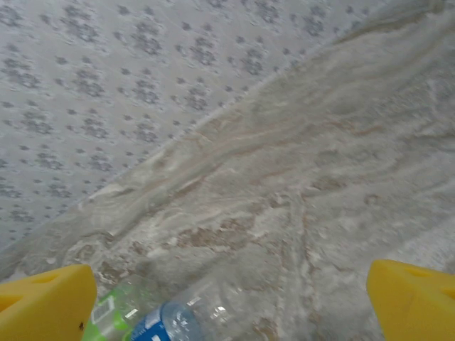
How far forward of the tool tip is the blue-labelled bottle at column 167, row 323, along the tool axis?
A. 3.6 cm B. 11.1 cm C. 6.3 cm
B.
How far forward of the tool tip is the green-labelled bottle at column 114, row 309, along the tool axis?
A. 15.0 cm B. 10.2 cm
A.
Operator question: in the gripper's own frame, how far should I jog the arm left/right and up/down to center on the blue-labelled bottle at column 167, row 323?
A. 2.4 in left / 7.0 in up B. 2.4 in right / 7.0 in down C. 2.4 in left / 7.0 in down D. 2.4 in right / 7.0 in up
C.
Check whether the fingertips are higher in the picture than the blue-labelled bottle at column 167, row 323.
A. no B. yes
B.
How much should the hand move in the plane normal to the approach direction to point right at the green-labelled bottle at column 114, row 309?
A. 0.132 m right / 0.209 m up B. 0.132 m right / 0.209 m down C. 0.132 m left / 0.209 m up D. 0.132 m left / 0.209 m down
D.
